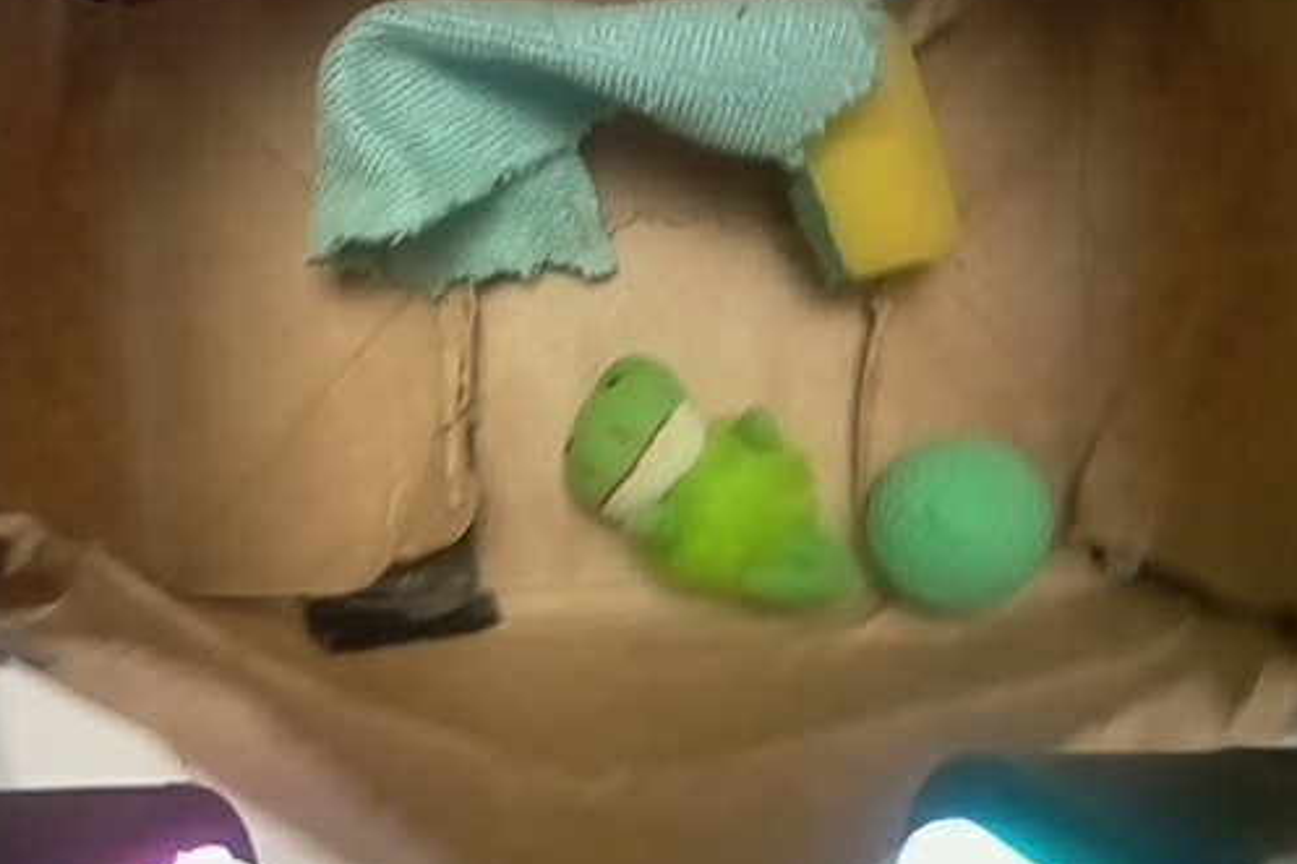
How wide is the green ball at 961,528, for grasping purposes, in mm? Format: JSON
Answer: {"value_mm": 44}
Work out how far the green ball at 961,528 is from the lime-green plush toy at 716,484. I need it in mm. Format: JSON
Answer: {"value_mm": 59}
